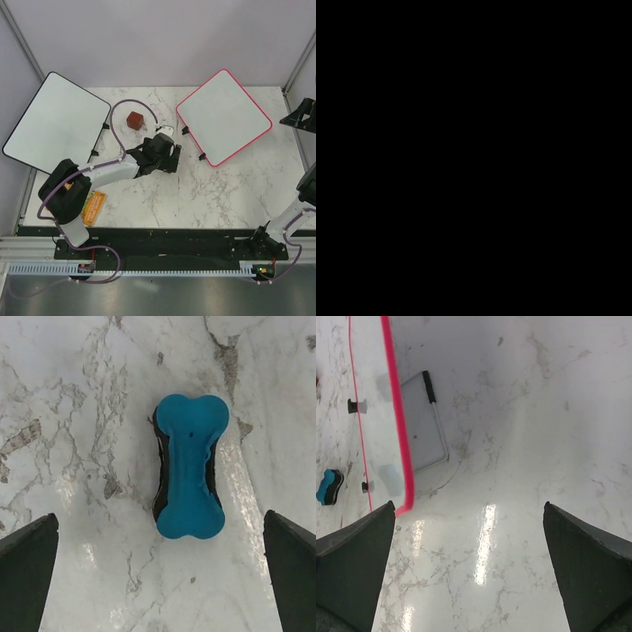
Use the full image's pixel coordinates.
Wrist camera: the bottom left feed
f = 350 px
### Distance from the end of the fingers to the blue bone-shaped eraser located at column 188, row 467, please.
38 mm

